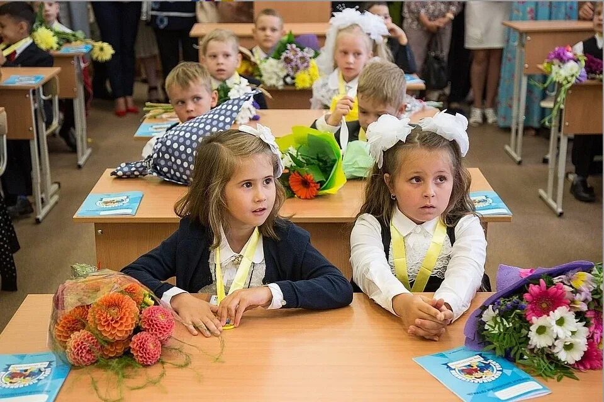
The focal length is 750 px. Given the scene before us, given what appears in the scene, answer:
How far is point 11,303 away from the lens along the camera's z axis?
11.4 ft

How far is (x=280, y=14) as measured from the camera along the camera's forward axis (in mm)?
6680

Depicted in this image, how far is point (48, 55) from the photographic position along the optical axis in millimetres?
5035

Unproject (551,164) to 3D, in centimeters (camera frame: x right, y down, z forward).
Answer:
(158, -23, 473)

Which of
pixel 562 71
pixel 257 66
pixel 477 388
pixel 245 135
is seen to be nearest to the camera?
pixel 477 388

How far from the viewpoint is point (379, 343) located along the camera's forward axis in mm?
1612

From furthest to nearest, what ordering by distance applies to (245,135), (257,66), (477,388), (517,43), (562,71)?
1. (517,43)
2. (257,66)
3. (562,71)
4. (245,135)
5. (477,388)

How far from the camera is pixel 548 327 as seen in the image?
1454 millimetres

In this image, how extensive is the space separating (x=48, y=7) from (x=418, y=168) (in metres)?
4.76

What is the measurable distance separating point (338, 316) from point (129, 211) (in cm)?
105

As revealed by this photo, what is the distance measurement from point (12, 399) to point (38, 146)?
3.91 meters

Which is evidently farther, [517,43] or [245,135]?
[517,43]

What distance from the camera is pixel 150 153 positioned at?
289 centimetres

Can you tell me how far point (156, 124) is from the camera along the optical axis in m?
3.73

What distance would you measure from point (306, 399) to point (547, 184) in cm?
410

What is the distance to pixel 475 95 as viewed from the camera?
6.85 metres

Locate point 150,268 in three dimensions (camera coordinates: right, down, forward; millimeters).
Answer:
(-389, 174, 1919)

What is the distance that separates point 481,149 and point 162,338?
4.86 metres

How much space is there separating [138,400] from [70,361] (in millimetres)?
187

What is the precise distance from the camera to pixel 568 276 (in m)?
1.49

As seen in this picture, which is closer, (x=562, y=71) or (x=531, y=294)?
(x=531, y=294)

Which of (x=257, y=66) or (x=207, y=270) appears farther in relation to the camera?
(x=257, y=66)

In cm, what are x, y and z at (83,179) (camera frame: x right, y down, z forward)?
(-156, -15, 532)
